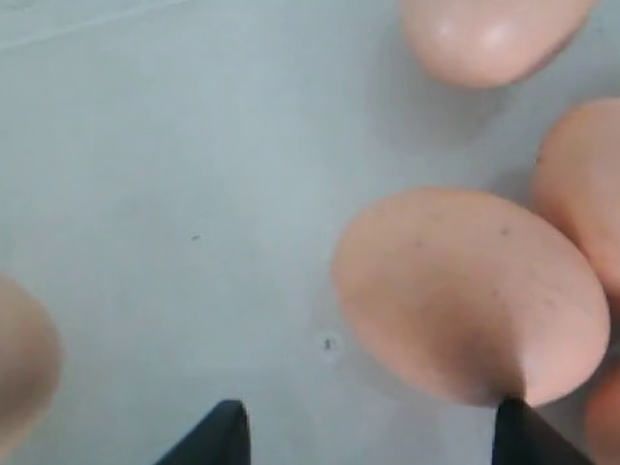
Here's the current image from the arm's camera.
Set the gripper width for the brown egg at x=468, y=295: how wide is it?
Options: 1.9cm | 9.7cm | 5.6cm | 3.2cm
5.6cm
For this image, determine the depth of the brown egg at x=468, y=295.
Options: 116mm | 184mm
116mm
